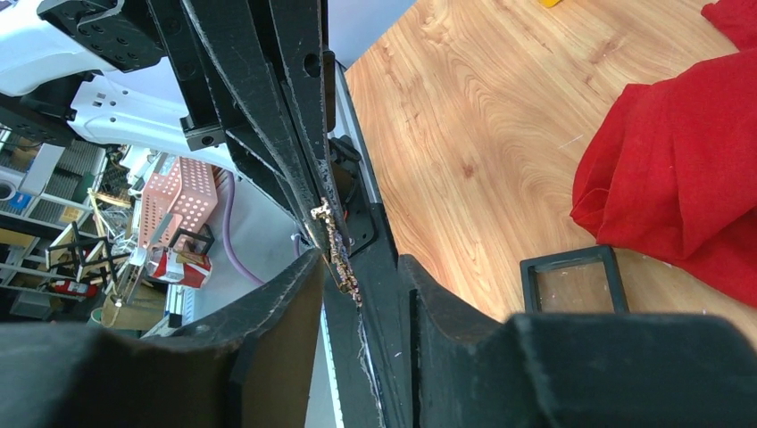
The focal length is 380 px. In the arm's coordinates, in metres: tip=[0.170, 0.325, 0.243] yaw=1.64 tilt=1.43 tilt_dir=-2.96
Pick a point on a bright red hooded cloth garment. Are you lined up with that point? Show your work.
Bright red hooded cloth garment: at (666, 183)
Going straight down, the gripper lands at: (552, 343)
Offset right in the picture ≈ 0.108 m
Offset up in the picture ≈ 0.087 m
Picture right, in the arm's axes = (cos(yaw), sin(yaw)) = (cos(1.64), sin(1.64)) = (-0.069, 0.998)
Picture up, in the arm's axes = (-sin(yaw), cos(yaw)) = (-0.998, -0.069)
Move = offset right · picture right + offset up · picture up = 0.108 · (-0.069, 0.998) + 0.087 · (-0.998, -0.069) = (-0.094, 0.102) m
Target = tip + move = (0.170, 0.325) + (-0.094, 0.102) = (0.076, 0.427) m
Length of the move = √((-0.094)² + 0.102²) = 0.139 m
Lined up (within 0.02 m)? 0.139 ≥ 0.02, so no
